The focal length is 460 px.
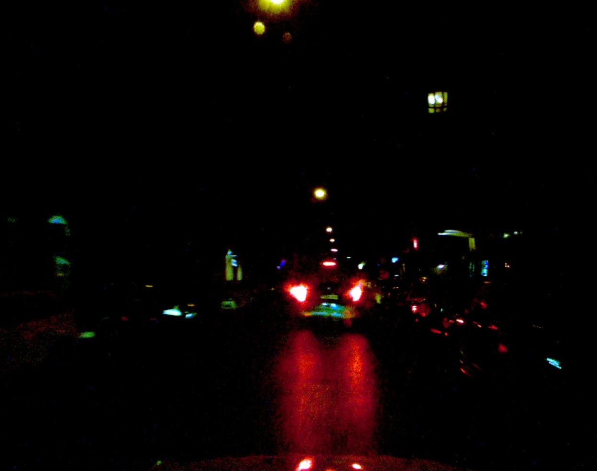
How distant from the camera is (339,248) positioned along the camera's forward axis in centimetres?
1335

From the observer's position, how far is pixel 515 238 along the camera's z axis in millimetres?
18955

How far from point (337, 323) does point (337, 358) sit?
5.07 meters

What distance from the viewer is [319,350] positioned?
8957 mm

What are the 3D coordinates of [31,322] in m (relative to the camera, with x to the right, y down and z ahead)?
(-4.11, 1.34, 6.98)

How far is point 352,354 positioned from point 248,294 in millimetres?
15455

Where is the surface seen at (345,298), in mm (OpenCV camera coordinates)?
(1362, 1839, 13312)

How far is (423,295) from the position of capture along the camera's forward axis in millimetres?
8935

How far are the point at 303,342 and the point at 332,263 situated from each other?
3856 millimetres

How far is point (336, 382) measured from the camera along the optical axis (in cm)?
655

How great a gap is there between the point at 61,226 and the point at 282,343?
8.78 metres

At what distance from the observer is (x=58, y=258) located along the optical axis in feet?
53.3

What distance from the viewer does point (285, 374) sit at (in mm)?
7040

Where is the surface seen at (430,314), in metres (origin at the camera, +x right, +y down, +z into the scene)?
(2.54, 1.53, 8.86)

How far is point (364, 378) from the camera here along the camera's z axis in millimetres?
6788

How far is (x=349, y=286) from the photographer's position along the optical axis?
1334 centimetres
